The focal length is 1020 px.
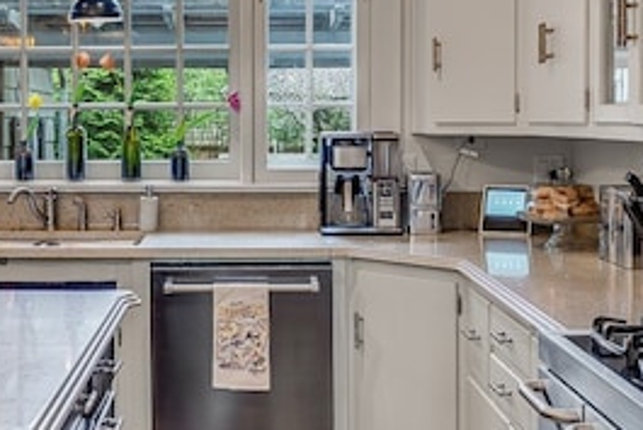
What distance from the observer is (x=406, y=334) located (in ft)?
10.5

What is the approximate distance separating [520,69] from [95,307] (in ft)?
5.60

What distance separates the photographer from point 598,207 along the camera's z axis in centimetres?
331

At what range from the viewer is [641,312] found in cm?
226

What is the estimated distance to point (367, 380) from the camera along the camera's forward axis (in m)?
3.34

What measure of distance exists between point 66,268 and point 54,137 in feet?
2.69

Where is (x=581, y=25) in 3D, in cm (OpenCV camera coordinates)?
(71, -53, 285)

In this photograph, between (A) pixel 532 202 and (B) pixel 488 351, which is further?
(A) pixel 532 202

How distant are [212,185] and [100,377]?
5.73ft

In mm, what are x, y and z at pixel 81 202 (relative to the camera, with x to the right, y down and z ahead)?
(-911, -46, 3800)

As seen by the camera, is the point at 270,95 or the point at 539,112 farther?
the point at 270,95

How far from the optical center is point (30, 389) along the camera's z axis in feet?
5.27

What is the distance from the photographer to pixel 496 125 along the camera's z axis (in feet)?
11.3

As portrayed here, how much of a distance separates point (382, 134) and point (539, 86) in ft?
2.14

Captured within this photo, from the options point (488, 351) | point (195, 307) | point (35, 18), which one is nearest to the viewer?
point (488, 351)

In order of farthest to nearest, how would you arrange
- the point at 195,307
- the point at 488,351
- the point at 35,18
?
the point at 35,18
the point at 195,307
the point at 488,351

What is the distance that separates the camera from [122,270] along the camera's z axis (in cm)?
331

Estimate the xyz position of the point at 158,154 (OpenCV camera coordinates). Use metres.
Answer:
(-0.64, -0.24, 3.95)

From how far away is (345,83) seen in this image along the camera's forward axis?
3937 mm

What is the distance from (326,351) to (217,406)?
15.7 inches

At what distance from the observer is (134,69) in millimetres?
3940

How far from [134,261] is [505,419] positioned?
1.32m

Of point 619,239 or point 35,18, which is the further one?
point 35,18
